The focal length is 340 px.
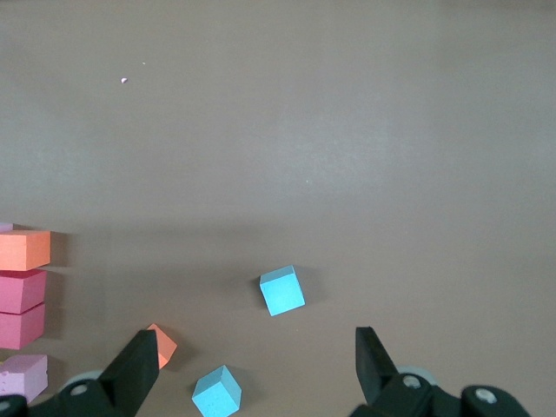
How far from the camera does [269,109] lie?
1.952 feet

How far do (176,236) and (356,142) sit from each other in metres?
0.365

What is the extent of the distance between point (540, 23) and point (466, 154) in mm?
260

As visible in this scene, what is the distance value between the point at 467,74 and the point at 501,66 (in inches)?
2.45

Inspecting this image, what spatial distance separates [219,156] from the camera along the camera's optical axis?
60.0 centimetres

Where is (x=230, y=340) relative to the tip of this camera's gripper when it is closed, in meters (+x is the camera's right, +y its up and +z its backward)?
(-0.081, -0.185, -0.461)

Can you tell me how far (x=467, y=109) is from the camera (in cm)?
60.1

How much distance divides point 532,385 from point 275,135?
2.238 feet

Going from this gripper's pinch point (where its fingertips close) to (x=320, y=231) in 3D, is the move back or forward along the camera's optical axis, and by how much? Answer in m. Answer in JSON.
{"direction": "forward", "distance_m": 0.449}

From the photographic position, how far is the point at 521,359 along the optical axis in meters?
0.636

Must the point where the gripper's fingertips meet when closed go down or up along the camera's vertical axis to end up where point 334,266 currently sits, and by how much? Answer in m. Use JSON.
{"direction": "down", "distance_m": 0.044}

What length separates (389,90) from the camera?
0.596 meters

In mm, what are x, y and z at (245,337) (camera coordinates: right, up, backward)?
(-65, -238, -624)

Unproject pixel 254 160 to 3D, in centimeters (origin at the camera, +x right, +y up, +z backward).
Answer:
(-4.6, 8.9, -60.1)

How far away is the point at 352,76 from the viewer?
0.593m

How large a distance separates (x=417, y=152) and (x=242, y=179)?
319mm

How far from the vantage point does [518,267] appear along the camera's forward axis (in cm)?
62.3

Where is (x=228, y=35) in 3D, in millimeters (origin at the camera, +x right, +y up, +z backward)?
(-91, 306, -584)

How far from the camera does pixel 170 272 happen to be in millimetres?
613

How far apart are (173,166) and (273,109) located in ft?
0.673

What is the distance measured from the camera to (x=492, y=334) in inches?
24.88

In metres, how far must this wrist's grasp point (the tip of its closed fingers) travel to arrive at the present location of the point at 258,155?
0.465
